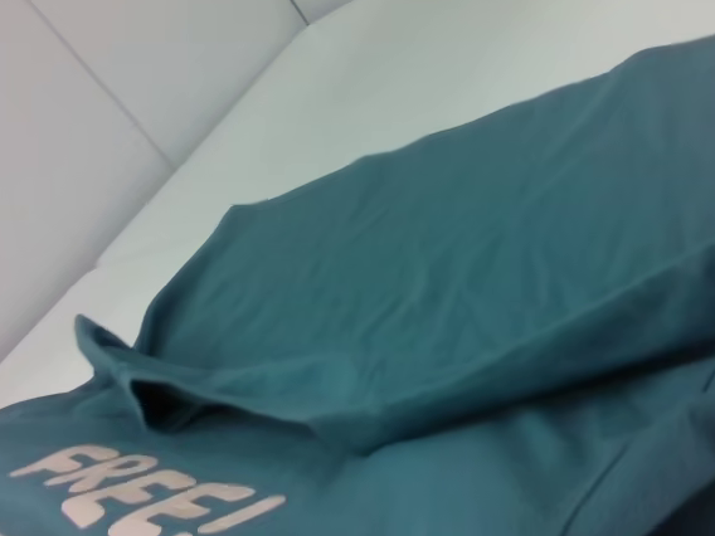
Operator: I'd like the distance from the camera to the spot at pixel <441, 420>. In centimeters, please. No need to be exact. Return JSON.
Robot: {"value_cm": 35}
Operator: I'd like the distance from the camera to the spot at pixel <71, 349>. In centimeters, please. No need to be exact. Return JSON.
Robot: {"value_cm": 78}
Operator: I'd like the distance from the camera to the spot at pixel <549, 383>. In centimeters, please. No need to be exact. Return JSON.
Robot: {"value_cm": 33}
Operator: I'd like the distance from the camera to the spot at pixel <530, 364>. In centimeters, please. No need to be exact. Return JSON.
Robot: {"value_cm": 33}
